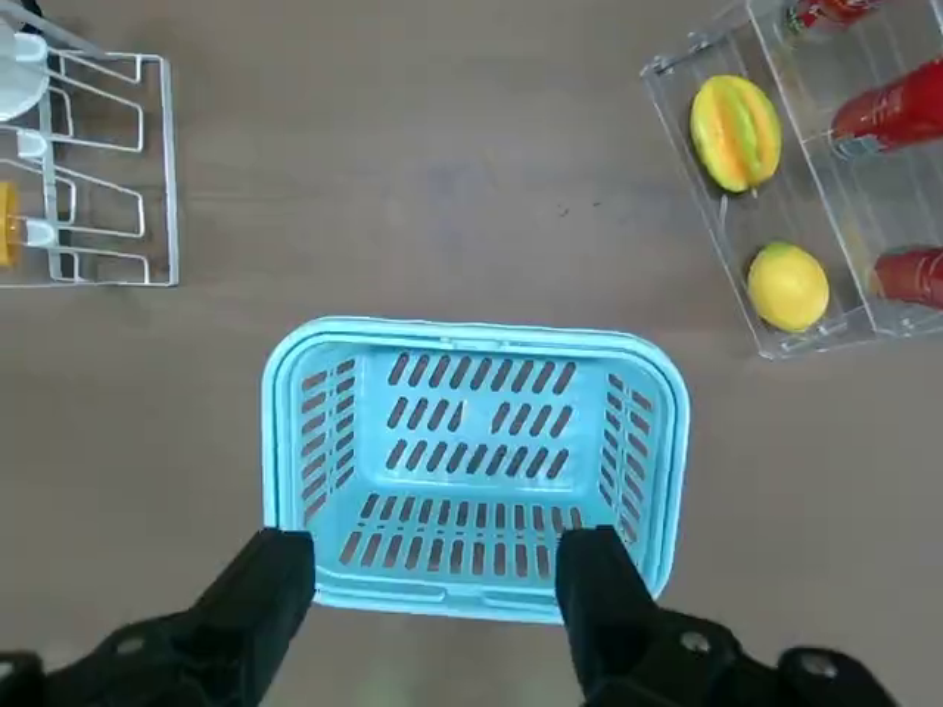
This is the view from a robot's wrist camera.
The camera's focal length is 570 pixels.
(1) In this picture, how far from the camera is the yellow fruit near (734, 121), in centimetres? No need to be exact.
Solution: 49
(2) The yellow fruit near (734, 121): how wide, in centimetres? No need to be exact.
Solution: 7
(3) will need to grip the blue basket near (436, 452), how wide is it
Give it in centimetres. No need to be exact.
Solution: 32
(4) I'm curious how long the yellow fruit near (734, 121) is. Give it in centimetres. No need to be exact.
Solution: 10
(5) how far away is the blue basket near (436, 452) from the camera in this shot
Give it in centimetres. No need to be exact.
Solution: 62
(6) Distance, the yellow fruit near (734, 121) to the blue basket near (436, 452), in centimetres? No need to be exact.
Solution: 43
